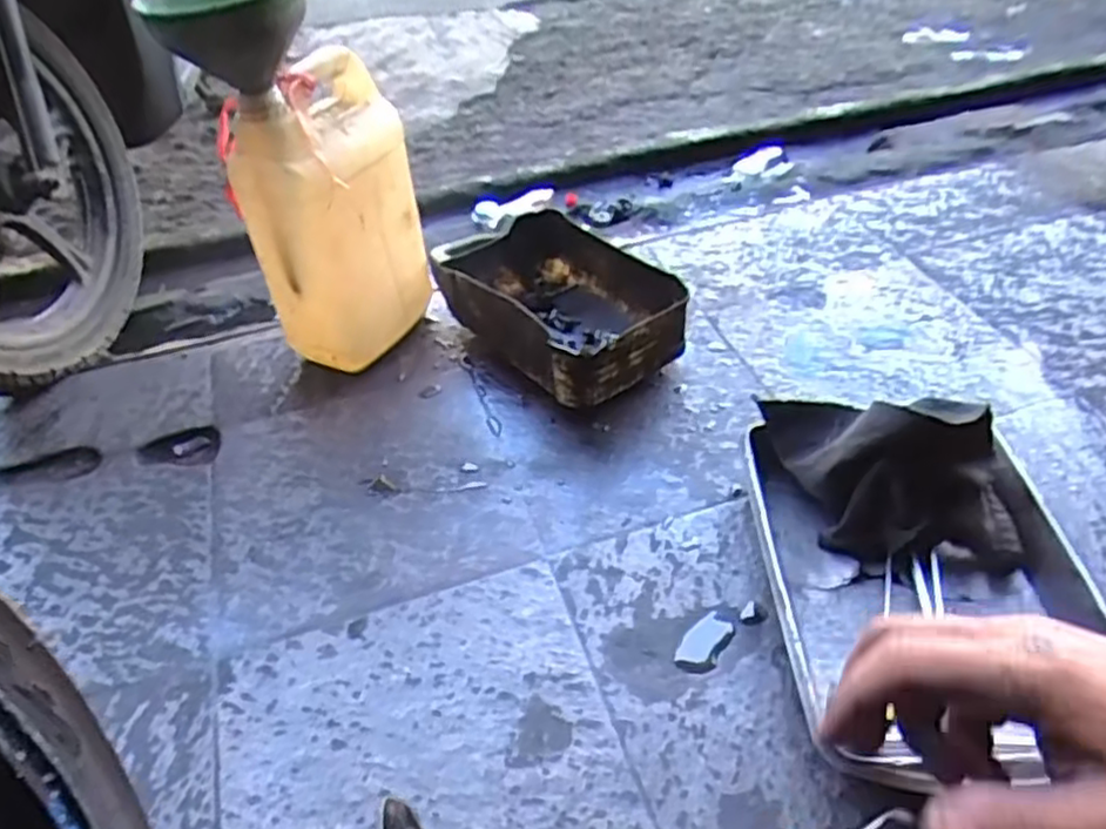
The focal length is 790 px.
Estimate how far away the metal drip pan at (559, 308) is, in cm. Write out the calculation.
Edge pixels: (479, 233), (659, 371)
True span: about 27.5 cm
Apparent span = sqrt((659 - 479)^2 + (371 - 233)^2) = 227 px
Depth = focal length * true span / apparent span = 790 * 27.5 / 227 = 95.7 cm
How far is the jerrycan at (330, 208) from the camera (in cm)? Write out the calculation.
Edge pixels: (295, 63), (395, 345)
True span: about 34.1 cm
Apparent span = sqrt((395 - 295)^2 + (345 - 63)^2) = 299 px
Depth = focal length * true span / apparent span = 790 * 34.1 / 299 = 90.1 cm
